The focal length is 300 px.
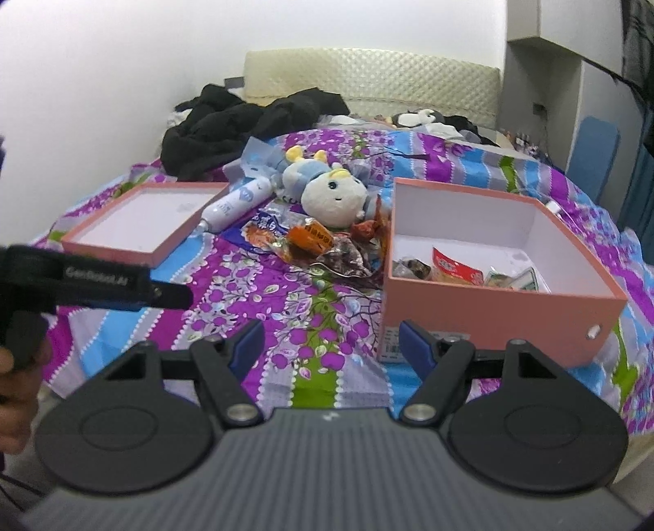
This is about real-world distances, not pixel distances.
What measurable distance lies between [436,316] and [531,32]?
197.7 cm

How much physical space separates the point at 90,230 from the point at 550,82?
8.781 feet

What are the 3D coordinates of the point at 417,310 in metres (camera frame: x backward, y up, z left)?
(-0.279, -0.055, -0.082)

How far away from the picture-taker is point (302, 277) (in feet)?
1.478

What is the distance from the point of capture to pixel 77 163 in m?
1.065

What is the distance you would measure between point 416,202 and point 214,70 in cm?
220.9

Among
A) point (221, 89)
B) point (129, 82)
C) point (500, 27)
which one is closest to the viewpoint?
point (221, 89)

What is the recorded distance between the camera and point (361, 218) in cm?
58.0

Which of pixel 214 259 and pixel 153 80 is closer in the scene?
pixel 214 259

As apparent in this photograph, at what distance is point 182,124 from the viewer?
98.8 centimetres

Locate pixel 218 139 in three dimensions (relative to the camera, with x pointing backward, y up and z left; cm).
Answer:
(-89.9, 37.5, 37.4)

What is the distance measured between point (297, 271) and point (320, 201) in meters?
0.170

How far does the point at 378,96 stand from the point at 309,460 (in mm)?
2163

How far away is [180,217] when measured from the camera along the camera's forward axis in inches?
25.10

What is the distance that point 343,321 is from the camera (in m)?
0.365

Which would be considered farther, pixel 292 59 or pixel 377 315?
pixel 292 59

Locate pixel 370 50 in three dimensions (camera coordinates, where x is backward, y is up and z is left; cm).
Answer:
(-172.6, 138.4, -26.1)

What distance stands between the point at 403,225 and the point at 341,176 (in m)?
0.157

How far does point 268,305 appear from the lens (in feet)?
1.365

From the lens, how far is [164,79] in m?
1.598

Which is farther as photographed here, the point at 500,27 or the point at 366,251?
the point at 500,27

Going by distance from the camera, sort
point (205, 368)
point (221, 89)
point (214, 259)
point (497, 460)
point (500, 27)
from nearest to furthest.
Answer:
point (497, 460)
point (205, 368)
point (214, 259)
point (221, 89)
point (500, 27)

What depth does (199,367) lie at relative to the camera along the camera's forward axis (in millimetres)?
74
